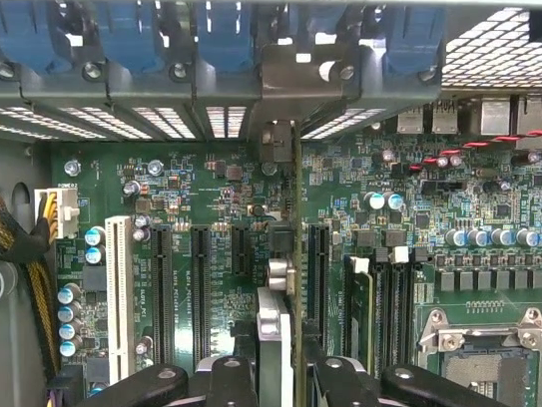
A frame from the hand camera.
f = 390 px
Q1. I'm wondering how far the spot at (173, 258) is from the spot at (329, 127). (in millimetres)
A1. 108 mm

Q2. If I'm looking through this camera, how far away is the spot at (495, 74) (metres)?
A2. 0.154 m

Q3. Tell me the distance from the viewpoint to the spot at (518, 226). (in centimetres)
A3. 22.2 cm

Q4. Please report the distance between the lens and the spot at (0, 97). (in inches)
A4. 3.6 in

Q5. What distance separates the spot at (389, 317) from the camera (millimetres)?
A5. 215 mm

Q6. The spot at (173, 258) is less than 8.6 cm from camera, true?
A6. no

